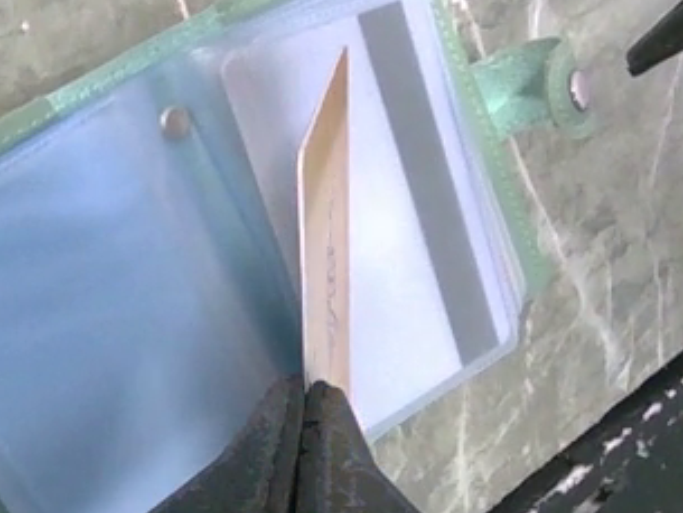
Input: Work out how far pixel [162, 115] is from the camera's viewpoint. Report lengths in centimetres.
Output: Depth: 18.9 centimetres.
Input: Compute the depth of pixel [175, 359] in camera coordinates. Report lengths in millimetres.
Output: Maybe 193 millimetres.
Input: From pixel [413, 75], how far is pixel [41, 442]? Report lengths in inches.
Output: Roughly 4.4 inches in a straight line.
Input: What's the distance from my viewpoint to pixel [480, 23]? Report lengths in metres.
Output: It's 0.251 metres away.
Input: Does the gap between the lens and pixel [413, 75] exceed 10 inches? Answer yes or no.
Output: No
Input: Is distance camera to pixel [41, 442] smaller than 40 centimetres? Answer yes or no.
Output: Yes
